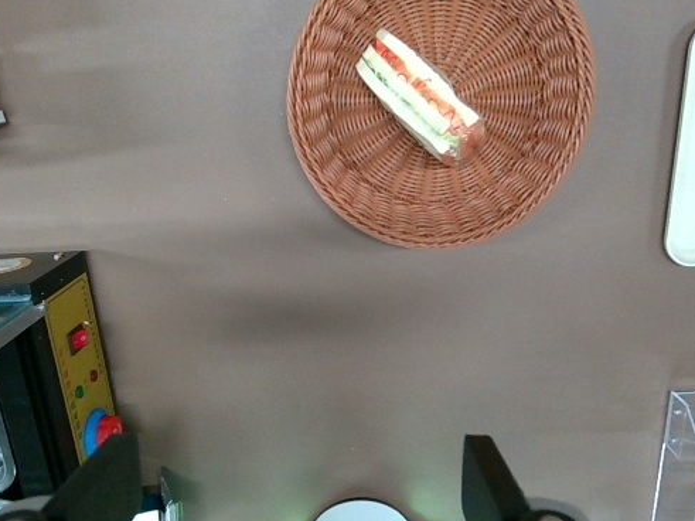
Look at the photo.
Can you see the basket? Format: JSON
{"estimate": true}
Distance of the sandwich from the lens in cm? Format: JSON
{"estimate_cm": 48.7}
I'd like to know which is nearer the camera: point [487, 487] or point [105, 348]. Format: JSON
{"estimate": "point [487, 487]"}
What's the distance to point [26, 68] from the camera position in cm? Format: JSON
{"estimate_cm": 57.5}
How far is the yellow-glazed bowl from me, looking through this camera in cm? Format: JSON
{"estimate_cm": null}
